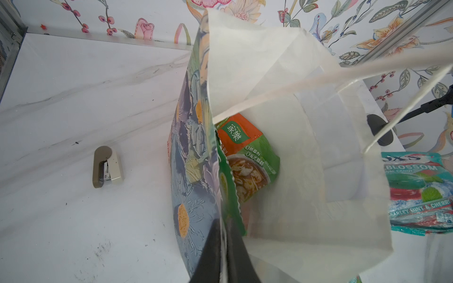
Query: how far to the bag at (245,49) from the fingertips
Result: around 13.3 centimetres
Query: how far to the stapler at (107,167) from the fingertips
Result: around 27.5 centimetres
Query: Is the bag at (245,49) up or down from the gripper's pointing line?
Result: up
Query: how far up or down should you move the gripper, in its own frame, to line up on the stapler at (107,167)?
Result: 8.1 centimetres down
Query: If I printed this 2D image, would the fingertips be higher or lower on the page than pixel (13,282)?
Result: higher
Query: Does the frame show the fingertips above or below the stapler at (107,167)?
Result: below
